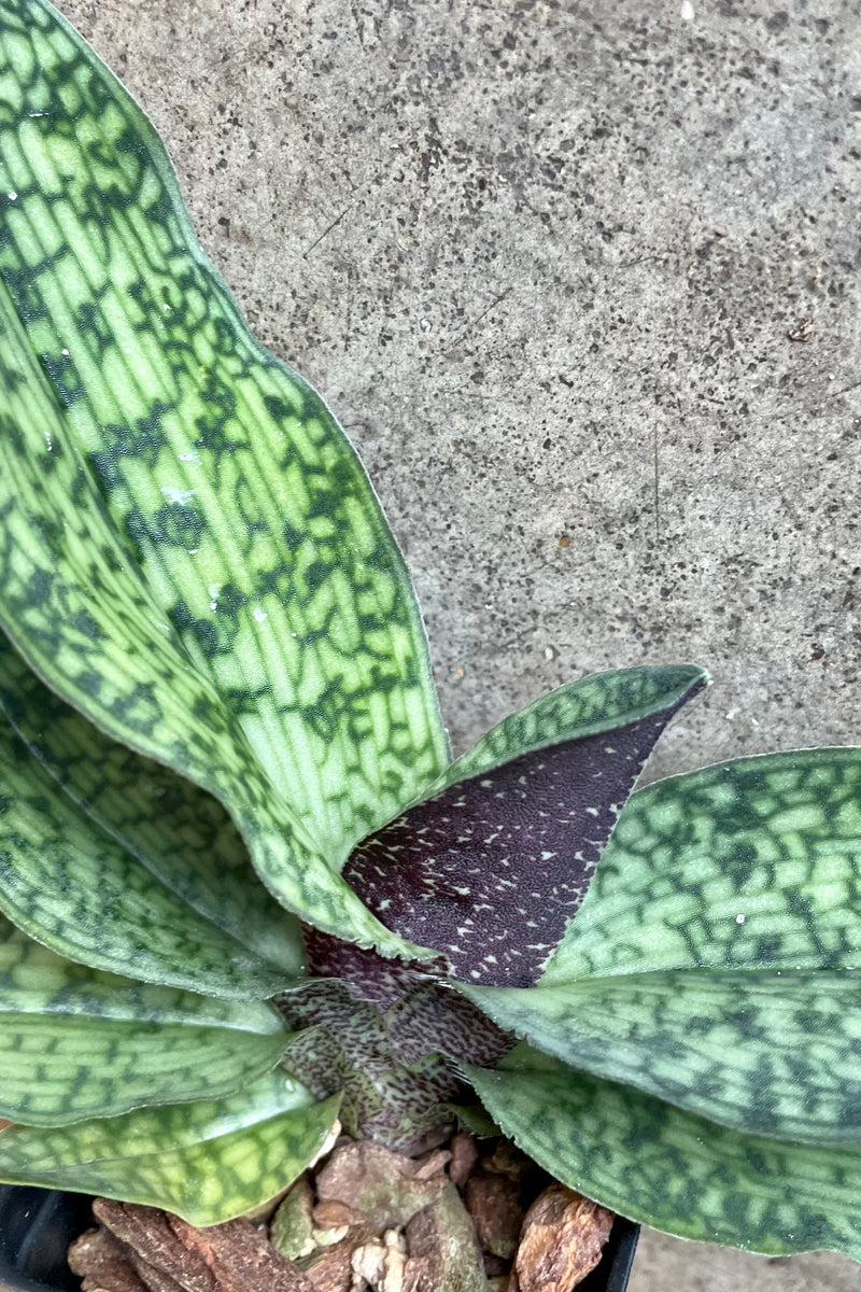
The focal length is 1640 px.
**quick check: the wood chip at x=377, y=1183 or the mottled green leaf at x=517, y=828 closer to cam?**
the mottled green leaf

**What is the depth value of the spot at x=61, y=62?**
approx. 19.8 centimetres

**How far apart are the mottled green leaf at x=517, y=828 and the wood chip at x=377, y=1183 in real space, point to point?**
approx. 7.1 centimetres

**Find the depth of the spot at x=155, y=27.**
approx. 25.7 centimetres

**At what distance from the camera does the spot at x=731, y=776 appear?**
approx. 22.0 centimetres

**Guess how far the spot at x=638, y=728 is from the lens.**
approx. 18.2 centimetres

